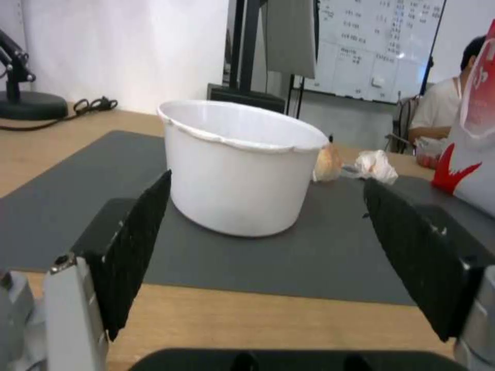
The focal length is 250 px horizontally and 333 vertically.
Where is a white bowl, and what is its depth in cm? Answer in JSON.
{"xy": [237, 165], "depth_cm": 24.7}
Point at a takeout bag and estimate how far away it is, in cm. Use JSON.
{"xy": [477, 139], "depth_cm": 47.5}
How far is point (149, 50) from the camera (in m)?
0.71
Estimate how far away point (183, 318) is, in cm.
19.7
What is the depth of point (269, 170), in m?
0.25
